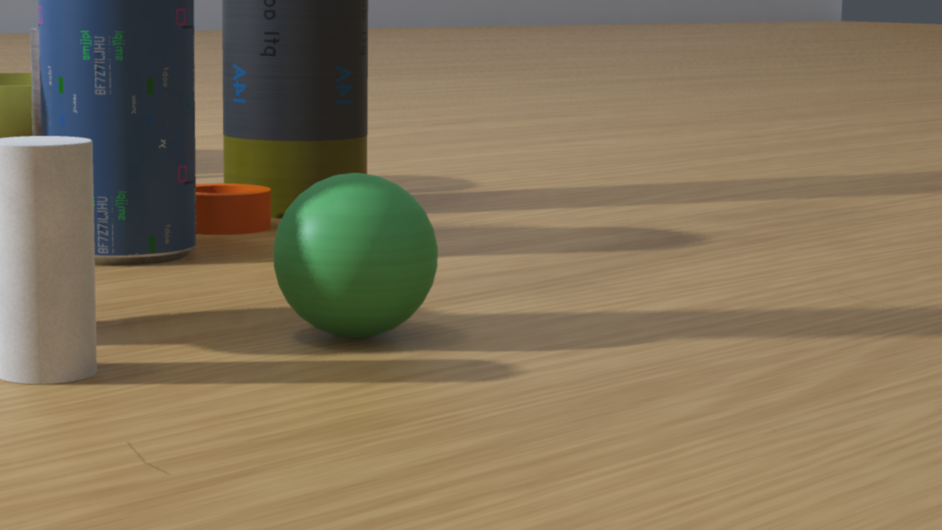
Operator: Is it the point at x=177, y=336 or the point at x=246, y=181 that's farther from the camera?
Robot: Comparing the point at x=177, y=336 with the point at x=246, y=181, the object at greater depth is the point at x=246, y=181.
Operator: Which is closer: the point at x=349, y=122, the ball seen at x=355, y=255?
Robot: Comparing the point at x=349, y=122 with the ball seen at x=355, y=255, the nearer to the camera is the ball seen at x=355, y=255.
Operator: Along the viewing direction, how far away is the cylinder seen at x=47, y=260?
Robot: In this image, the depth of the cylinder seen at x=47, y=260 is roughly 54.2 centimeters.
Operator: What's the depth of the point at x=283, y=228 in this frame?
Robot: The range from the camera to the point at x=283, y=228 is 61.0 centimeters.
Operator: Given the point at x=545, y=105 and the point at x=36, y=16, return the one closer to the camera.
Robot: Comparing how far the point at x=545, y=105 and the point at x=36, y=16 are from the camera, the nearer is the point at x=545, y=105.
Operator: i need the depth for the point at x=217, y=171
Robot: The camera is separated from the point at x=217, y=171 by 114.1 centimeters.
